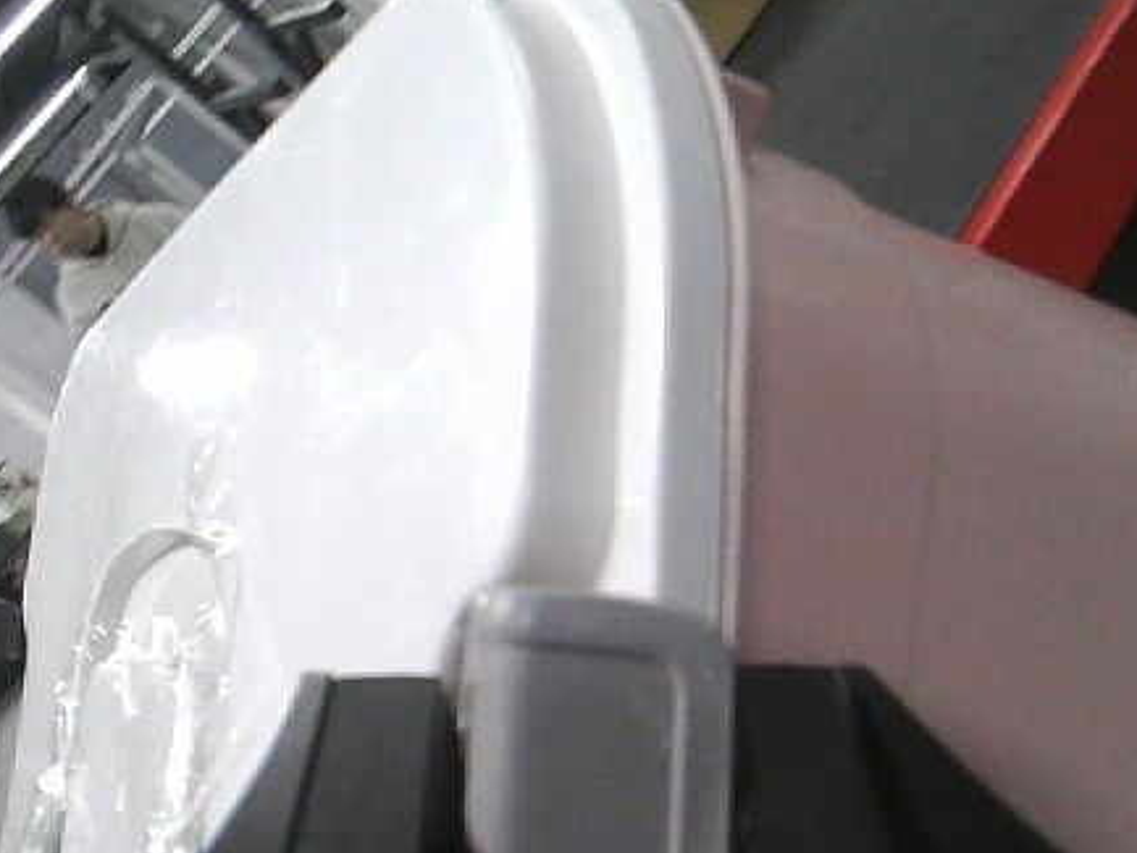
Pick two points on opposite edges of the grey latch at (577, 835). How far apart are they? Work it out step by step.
Real size ≈ 1.9 cm
Opposite edges: (468, 835), (728, 835)
Size in pixels = 728 - 468 = 260 px
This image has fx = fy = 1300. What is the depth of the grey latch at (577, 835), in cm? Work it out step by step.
Depth = focal length · real size / size in pixels = 1300 · 1.9 / 260 = 9.5 cm
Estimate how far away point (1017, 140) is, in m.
0.937
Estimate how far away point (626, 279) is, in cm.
13.6
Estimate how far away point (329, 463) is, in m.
0.167
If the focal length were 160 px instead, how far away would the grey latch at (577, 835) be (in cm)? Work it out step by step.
Depth = focal length · real size / size in pixels = 160 · 1.9 / 260 = 1.2 cm
